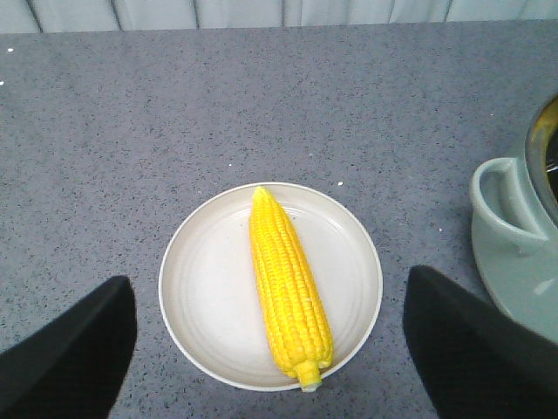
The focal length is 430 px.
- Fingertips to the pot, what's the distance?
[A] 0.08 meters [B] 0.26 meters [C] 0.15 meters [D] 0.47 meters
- [B] 0.26 meters
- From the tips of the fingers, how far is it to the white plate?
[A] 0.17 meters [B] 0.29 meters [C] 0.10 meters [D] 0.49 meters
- [B] 0.29 meters
